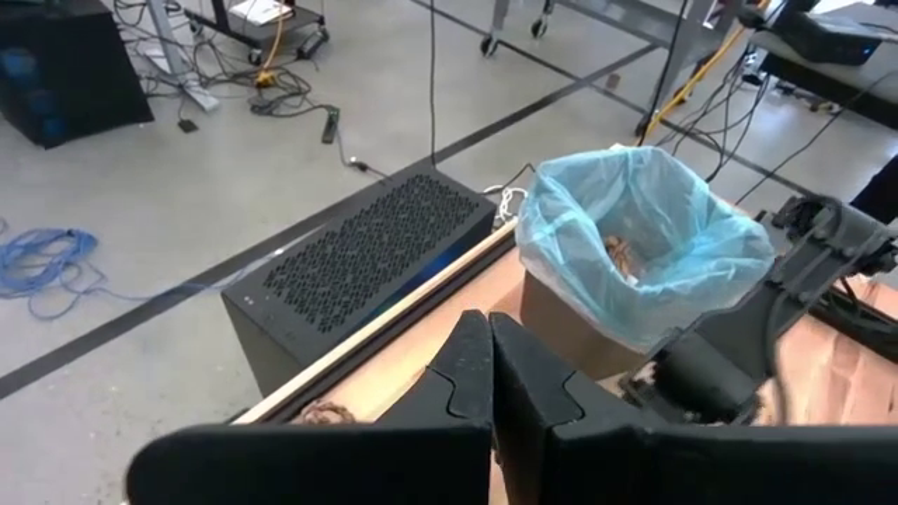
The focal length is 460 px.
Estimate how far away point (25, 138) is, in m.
1.87
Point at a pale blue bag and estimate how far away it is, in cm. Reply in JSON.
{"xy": [625, 194], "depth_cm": 59.7}
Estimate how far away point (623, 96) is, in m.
2.96
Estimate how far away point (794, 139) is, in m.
2.81
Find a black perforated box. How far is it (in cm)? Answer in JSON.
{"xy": [300, 303], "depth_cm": 86.4}
